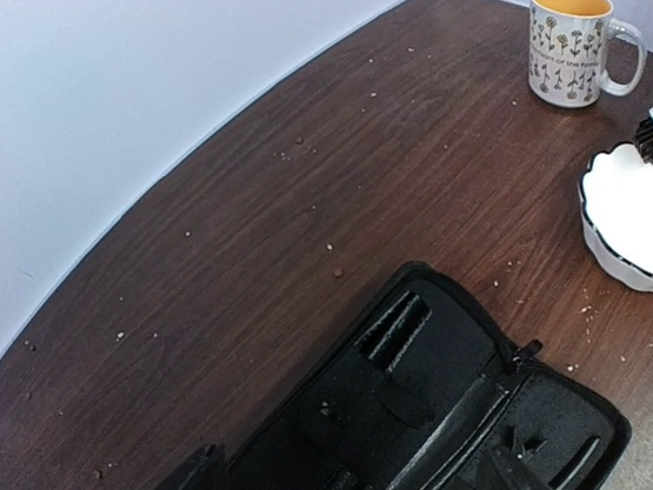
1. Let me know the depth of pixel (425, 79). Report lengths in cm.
I'd estimate 46.0 cm.
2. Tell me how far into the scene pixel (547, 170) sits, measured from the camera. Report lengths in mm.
Estimated at 333 mm.
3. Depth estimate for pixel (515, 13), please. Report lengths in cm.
Its depth is about 50.1 cm.
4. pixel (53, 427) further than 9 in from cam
yes
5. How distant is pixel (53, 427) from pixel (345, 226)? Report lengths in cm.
Roughly 41.0 cm in a straight line.
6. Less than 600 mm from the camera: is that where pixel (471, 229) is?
yes
